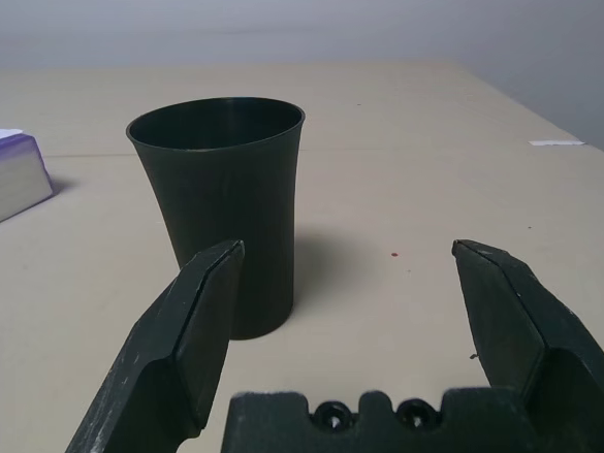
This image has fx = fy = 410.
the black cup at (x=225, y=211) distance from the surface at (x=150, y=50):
0.905 m
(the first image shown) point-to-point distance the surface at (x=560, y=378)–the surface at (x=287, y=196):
0.138 m
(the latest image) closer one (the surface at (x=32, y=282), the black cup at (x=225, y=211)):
the black cup at (x=225, y=211)
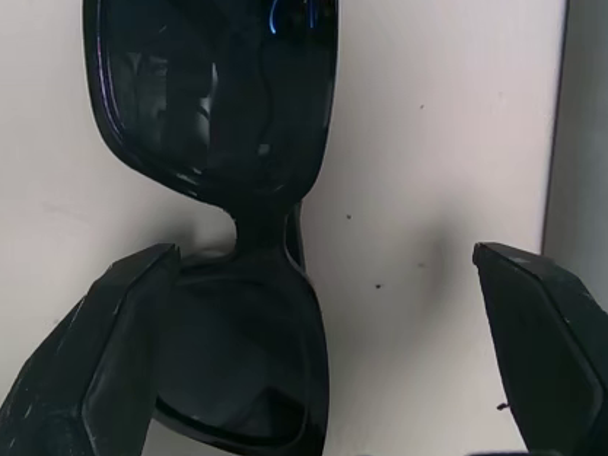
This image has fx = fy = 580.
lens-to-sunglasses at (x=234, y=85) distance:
0.109 m
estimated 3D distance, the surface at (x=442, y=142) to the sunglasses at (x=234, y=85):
0.063 m
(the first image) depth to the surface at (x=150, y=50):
0.925 m
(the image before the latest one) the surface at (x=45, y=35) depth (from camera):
0.912 m
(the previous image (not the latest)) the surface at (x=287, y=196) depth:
0.196 m
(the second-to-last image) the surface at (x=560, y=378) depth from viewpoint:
0.077 m
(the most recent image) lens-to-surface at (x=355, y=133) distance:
0.142 m
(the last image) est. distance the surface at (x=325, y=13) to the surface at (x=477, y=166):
0.068 m
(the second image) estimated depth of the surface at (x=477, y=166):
0.155 m
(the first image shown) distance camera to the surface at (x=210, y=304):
0.095 m
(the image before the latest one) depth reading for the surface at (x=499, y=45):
0.893 m
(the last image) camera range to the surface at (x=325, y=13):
0.108 m
